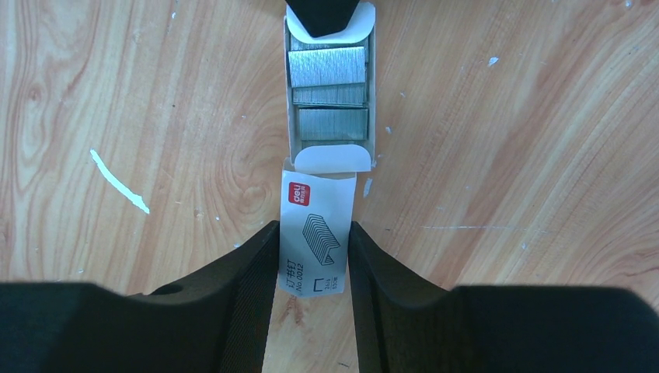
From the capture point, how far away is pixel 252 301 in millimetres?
92

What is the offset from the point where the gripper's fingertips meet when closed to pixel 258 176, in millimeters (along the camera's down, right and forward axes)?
(-23, -23, -6)

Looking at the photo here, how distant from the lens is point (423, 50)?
127 mm

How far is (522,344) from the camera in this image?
0.030 metres

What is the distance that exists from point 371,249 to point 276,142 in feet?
0.198

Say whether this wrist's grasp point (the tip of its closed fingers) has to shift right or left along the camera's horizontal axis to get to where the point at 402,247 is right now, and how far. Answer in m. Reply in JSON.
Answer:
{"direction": "right", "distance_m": 0.042}

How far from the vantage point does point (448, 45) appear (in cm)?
12.7

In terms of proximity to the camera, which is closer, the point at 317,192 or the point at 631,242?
the point at 317,192

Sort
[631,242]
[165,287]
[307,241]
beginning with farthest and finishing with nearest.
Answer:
[631,242] > [307,241] > [165,287]

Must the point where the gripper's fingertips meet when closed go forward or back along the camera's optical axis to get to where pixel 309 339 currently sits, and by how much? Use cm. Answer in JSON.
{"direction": "forward", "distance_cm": 2.8}

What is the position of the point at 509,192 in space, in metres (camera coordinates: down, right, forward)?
(0.003, 0.082, 0.150)

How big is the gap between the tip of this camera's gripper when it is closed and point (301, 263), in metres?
0.020

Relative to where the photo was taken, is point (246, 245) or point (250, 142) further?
point (250, 142)

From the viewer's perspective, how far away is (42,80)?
0.127 m

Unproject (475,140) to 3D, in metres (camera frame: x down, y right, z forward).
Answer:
(-0.019, 0.063, 0.140)

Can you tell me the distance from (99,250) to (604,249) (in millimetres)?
242

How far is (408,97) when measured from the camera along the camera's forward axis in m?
0.133

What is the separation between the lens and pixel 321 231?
129 millimetres

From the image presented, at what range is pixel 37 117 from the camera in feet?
0.431

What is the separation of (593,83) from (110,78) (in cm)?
19.1

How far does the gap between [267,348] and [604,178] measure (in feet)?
0.600

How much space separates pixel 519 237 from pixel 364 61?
11.3cm

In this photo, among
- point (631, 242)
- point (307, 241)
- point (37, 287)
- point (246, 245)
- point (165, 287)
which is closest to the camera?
point (37, 287)

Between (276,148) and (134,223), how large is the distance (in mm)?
74

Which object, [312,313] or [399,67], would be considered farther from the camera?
[312,313]

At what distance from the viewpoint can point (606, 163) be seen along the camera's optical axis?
5.75 inches

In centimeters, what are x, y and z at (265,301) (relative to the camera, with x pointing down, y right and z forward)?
(3.8, -2.0, 10.9)
